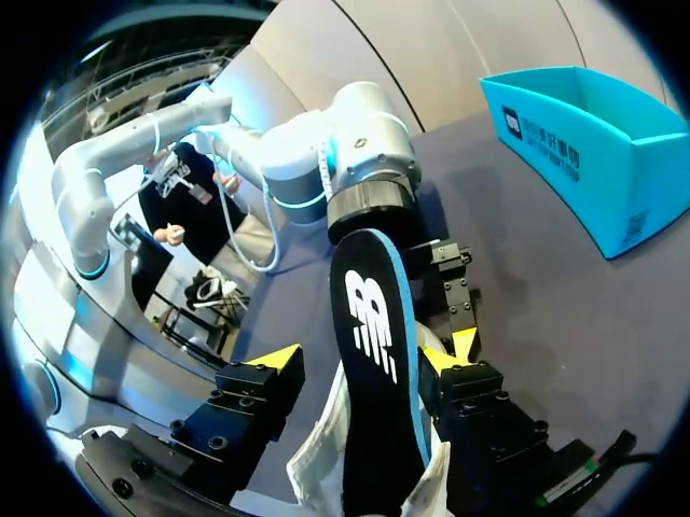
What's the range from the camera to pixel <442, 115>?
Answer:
1150 mm
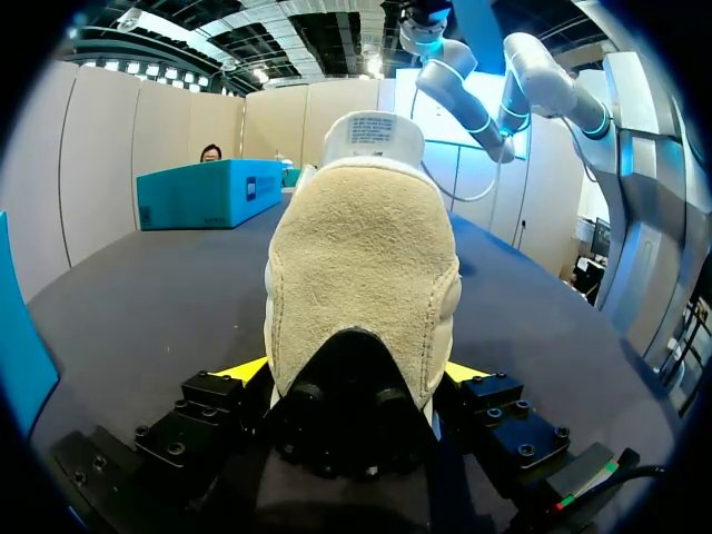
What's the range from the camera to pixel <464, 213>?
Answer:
2051 mm
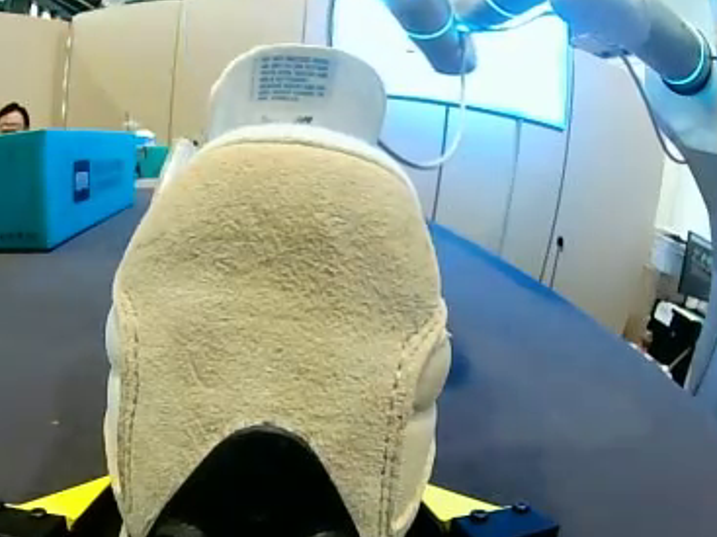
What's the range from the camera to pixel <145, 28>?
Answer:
2059 mm
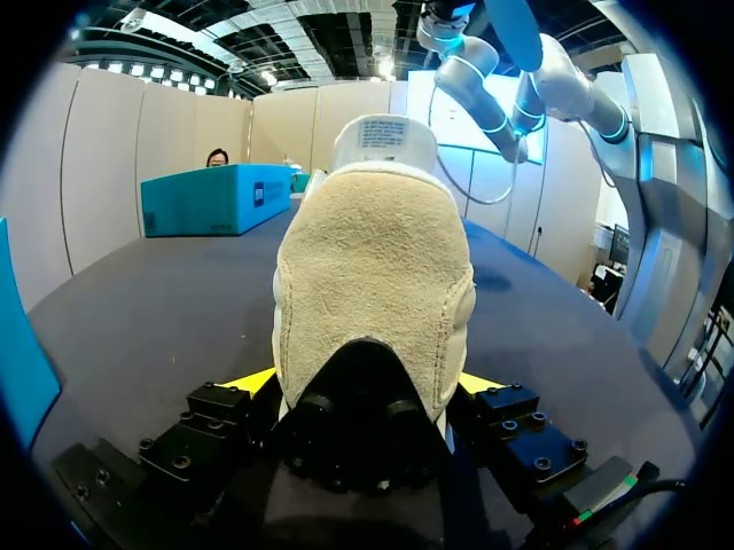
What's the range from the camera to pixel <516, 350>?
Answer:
177 mm
